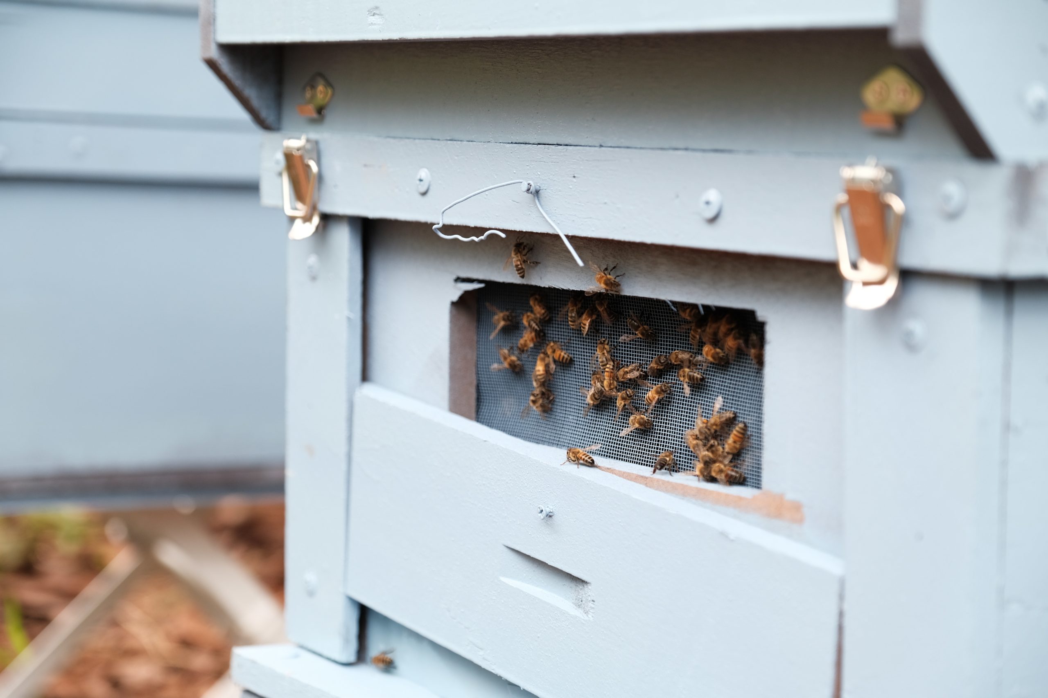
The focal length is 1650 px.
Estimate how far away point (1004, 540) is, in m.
0.587
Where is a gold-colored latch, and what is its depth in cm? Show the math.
Pixel: (869, 234)
Edge pixels: (868, 161), (871, 309)
Apparent size = √((871 − 868)² + (309 − 161)²) = 148 px
True size ≈ 5.2 cm
Distance from the camera = focal length × true size / apparent size = 1650 × 5.2 / 148 = 58.0 cm
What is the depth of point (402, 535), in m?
0.813
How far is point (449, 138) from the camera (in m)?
0.752
